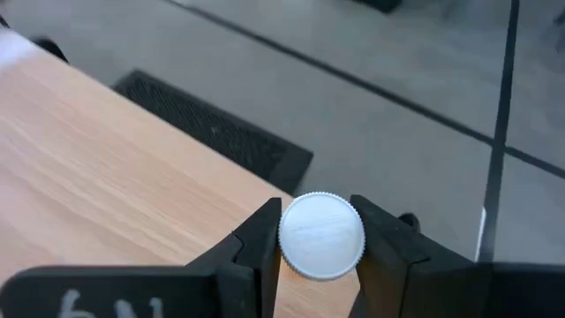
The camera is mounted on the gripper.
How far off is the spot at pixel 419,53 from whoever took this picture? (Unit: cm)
Depth: 207.8 centimeters.
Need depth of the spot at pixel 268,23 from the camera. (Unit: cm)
Approximately 208.0 centimeters.
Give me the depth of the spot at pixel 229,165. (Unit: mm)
It's roughly 229 millimeters from the lens.
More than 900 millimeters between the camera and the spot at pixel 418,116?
Yep
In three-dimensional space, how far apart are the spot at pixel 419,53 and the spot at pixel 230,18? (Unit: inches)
approx 55.0 inches
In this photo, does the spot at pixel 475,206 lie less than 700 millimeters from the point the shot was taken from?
Nope
